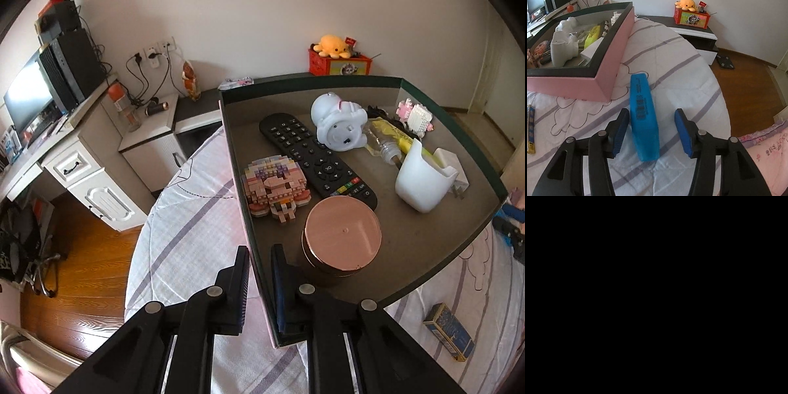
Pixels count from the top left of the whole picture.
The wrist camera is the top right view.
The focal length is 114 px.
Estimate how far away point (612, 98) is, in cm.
13.1
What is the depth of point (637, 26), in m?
0.24
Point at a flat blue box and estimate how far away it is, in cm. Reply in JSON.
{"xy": [643, 113], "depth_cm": 10.5}
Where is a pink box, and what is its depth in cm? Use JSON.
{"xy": [570, 83], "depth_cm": 10.2}
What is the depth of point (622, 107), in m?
0.12
